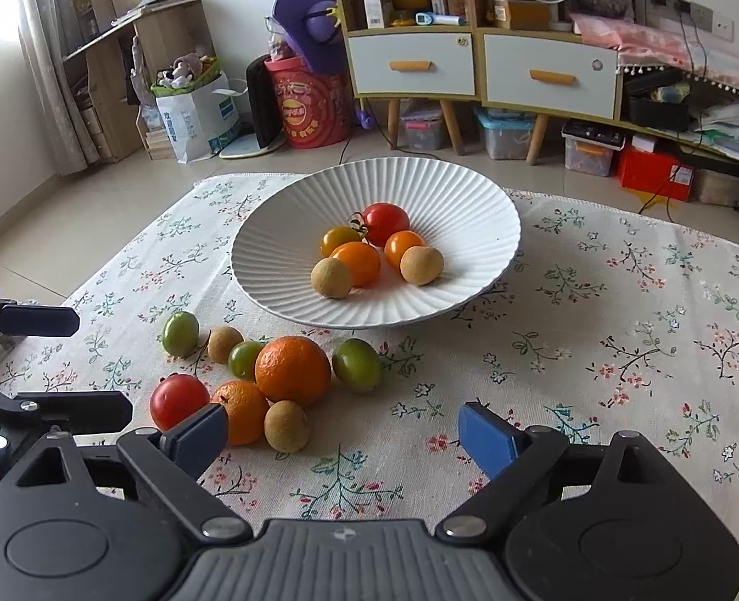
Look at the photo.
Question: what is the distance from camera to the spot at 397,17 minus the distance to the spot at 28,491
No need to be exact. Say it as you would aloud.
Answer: Nine hundred twenty millimetres.

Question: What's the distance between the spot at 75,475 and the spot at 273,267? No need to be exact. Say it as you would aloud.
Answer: Two hundred thirty-five millimetres.

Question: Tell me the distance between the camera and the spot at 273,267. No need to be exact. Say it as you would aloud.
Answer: Two hundred eighty-four millimetres.

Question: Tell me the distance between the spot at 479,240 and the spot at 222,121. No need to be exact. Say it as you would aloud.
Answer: One thousand five hundred four millimetres.

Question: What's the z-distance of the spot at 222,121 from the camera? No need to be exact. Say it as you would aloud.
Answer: One thousand four hundred forty-six millimetres.

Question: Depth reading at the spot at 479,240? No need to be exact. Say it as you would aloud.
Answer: Two hundred seventy-five millimetres.

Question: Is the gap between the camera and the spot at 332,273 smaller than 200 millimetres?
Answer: No.

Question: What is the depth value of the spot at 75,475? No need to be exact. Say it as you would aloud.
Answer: Fifty-six millimetres.

